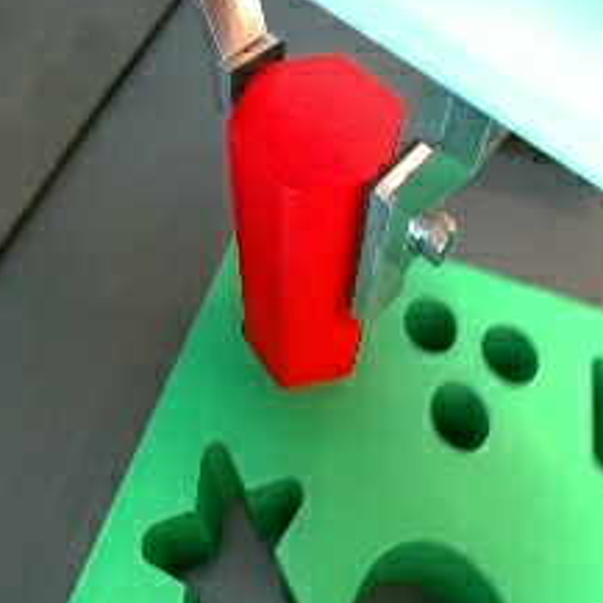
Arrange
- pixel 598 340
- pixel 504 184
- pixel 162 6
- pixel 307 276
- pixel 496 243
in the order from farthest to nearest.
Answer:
pixel 162 6 > pixel 504 184 > pixel 496 243 > pixel 598 340 > pixel 307 276

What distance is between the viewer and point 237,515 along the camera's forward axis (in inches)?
7.24

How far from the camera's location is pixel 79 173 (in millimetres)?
300

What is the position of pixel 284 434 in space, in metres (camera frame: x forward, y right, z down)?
(0.154, -0.006, 0.036)

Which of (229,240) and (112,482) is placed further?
(229,240)

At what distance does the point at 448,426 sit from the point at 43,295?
22.9cm

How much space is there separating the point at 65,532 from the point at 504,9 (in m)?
0.214

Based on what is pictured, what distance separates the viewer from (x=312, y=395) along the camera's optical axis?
161 millimetres

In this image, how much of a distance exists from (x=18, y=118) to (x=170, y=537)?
25.2 centimetres

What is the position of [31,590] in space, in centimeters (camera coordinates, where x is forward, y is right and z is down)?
(17.7, -11.6, 9.4)

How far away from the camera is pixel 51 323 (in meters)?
0.241

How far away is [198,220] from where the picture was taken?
0.277 meters

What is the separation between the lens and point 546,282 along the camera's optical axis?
0.829 ft

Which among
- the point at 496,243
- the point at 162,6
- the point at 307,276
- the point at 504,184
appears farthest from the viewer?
the point at 162,6

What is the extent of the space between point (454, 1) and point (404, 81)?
28.9cm

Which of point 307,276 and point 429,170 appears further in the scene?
point 307,276

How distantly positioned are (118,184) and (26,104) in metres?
0.074

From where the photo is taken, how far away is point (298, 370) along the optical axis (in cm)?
15.5

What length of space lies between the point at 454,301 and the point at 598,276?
5.14 inches

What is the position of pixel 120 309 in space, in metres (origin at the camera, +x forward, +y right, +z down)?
(0.246, -0.104, 0.004)

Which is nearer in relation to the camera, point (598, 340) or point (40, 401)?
point (598, 340)

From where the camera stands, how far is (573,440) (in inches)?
5.92

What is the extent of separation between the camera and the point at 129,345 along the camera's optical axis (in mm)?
234
